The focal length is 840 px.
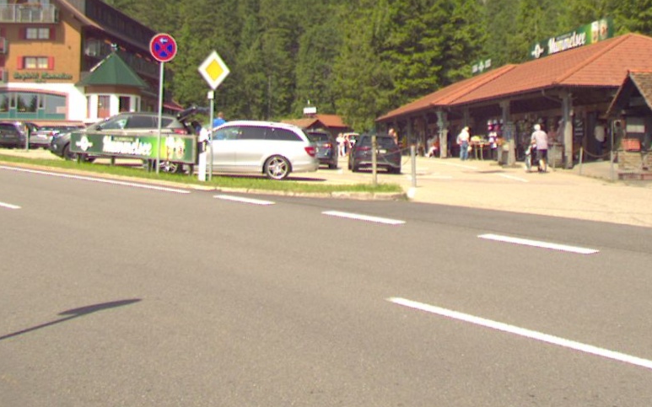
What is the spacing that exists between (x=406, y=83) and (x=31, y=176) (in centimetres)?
5401

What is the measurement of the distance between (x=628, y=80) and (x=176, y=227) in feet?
75.9

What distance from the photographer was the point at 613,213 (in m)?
15.5

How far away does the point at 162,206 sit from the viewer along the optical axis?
1365 cm

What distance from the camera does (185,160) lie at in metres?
18.3

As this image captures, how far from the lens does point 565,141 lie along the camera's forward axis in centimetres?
3550

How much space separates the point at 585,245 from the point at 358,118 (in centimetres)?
6298

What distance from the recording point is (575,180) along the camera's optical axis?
28030mm

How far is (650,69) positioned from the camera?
33644 millimetres

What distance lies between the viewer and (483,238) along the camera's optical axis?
34.1ft

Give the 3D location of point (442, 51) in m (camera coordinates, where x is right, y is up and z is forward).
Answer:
(10.71, 13.47, 75.89)

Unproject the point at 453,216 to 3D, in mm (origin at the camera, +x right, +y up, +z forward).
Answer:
(1992, -185, 13236)

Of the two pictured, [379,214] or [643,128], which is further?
[643,128]

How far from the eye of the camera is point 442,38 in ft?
240

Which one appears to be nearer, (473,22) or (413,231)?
(413,231)

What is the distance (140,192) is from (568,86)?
19901 mm

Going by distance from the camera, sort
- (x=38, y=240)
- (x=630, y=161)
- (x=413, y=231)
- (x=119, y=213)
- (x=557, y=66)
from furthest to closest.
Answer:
1. (x=557, y=66)
2. (x=630, y=161)
3. (x=119, y=213)
4. (x=413, y=231)
5. (x=38, y=240)

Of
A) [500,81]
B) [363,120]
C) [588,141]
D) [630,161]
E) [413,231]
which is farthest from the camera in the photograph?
[363,120]

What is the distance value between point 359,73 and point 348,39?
11.4 ft

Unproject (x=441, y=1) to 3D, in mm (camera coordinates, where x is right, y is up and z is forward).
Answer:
(10275, 17426, 73256)

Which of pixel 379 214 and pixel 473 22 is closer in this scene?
pixel 379 214

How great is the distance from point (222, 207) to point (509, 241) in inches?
200

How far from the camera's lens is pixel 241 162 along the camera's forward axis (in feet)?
69.3
